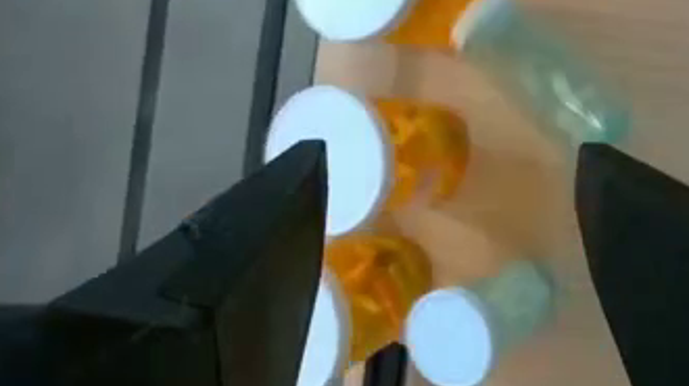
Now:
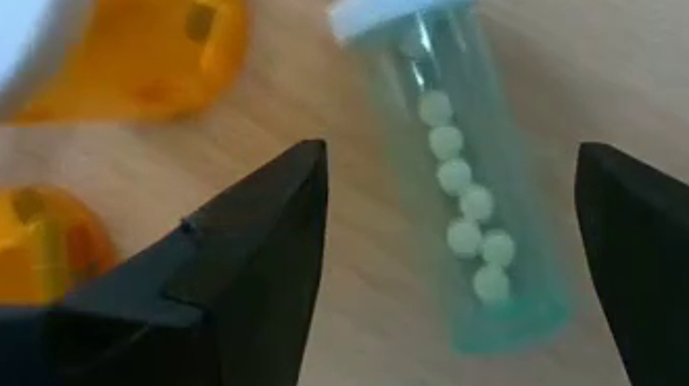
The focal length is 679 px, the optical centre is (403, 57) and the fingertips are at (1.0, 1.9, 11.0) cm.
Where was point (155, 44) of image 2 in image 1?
[447, 1]
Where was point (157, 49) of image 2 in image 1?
[448, 3]
